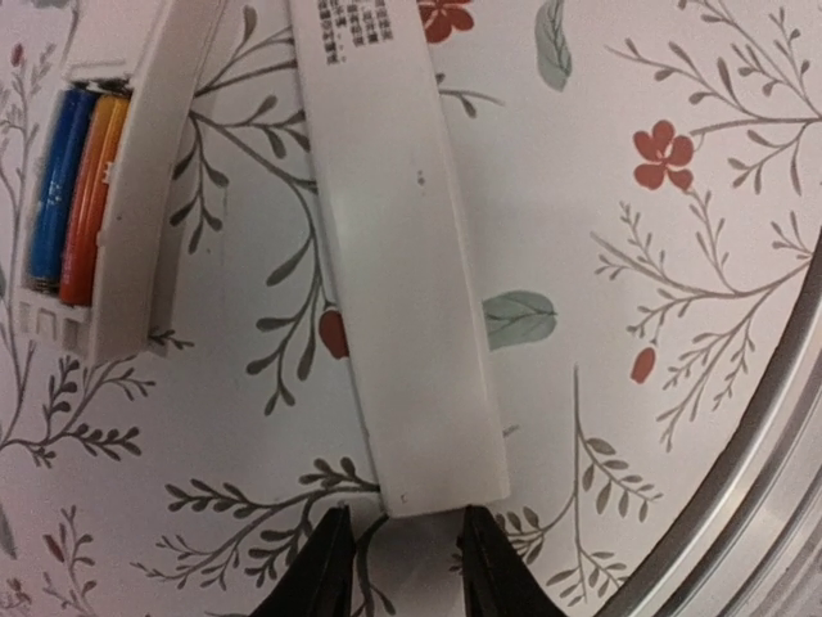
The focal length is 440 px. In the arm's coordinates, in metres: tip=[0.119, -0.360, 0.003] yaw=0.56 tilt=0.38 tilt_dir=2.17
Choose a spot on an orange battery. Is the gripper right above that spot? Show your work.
Orange battery: pixel (112, 108)
Going straight down, the gripper lands at: (409, 524)
Error right in the picture ≈ -0.059 m
Error up in the picture ≈ 0.092 m
Picture right, in the arm's axes = (cos(yaw), sin(yaw)) = (cos(0.56), sin(0.56)) = (0.847, 0.531)
Picture up, in the arm's axes = (-sin(yaw), cos(yaw)) = (-0.531, 0.847)
Move = error right × picture right + error up × picture up = -0.059 × (0.847, 0.531) + 0.092 × (-0.531, 0.847) = (-0.099, 0.047) m
Target = tip + move = (0.119, -0.360) + (-0.099, 0.047) = (0.020, -0.313) m
Length of the move = √((-0.099)² + 0.047²) = 0.110 m
Lined up (within 0.02 m)? 0.110 ≥ 0.02, so no
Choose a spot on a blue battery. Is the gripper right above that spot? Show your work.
Blue battery: pixel (64, 154)
Going straight down, the gripper lands at: (409, 524)
Error right in the picture ≈ -0.073 m
Error up in the picture ≈ 0.085 m
Picture right, in the arm's axes = (cos(yaw), sin(yaw)) = (cos(0.56), sin(0.56)) = (0.847, 0.531)
Picture up, in the arm's axes = (-sin(yaw), cos(yaw)) = (-0.531, 0.847)
Move = error right × picture right + error up × picture up = -0.073 × (0.847, 0.531) + 0.085 × (-0.531, 0.847) = (-0.107, 0.033) m
Target = tip + move = (0.119, -0.360) + (-0.107, 0.033) = (0.012, -0.327) m
Length of the move = √((-0.107)² + 0.033²) = 0.112 m
Lined up (within 0.02 m)? 0.112 ≥ 0.02, so no
